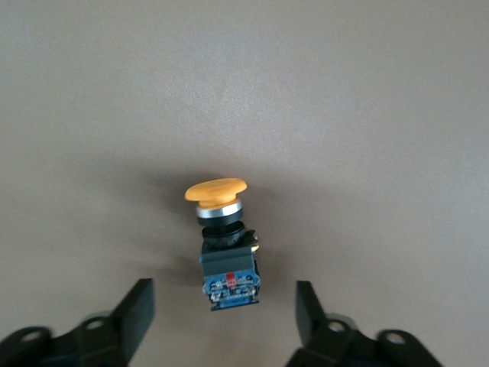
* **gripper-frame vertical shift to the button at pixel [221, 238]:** 26 mm up.
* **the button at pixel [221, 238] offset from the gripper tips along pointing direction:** 18 mm.
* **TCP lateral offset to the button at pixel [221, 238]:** 4 mm left.
